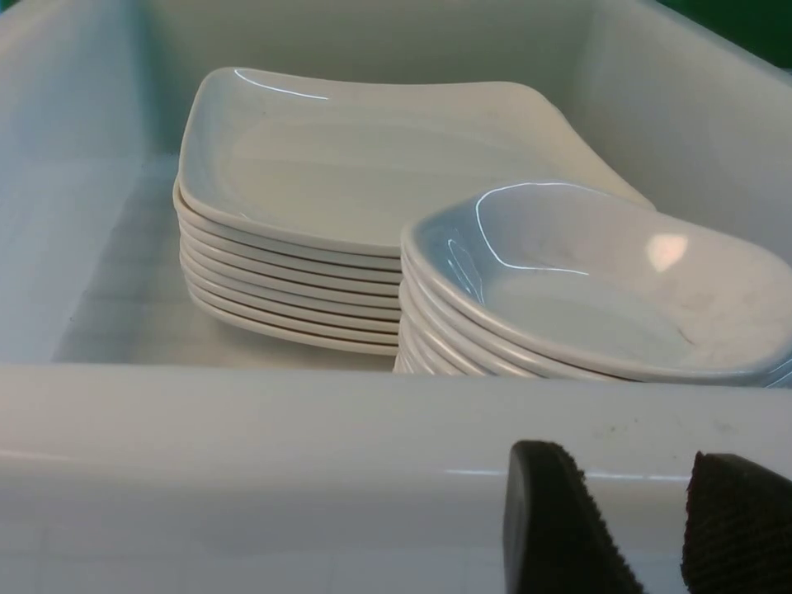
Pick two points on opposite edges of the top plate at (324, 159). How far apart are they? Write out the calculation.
Actual size ≈ 23.4 cm
Opposite edges: (180, 155), (622, 179)
Apparent size = √((622 − 180)² + (179 − 155)²) = 443 px
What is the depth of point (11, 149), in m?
0.33
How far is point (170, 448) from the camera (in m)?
0.13
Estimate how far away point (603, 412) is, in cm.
14.1
